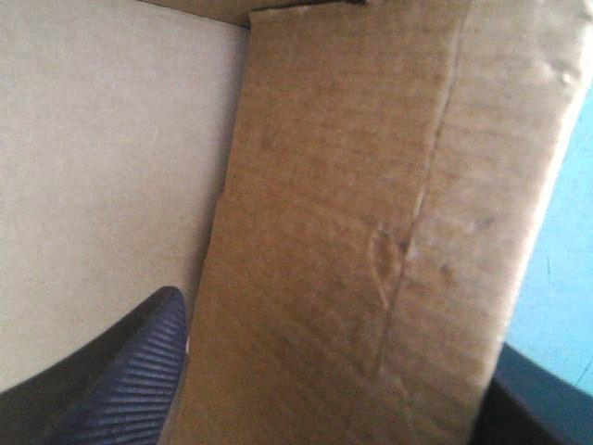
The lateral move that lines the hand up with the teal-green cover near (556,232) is 11.1 centimetres to the right.
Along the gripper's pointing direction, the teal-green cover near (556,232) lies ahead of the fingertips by 7.9 centimetres.
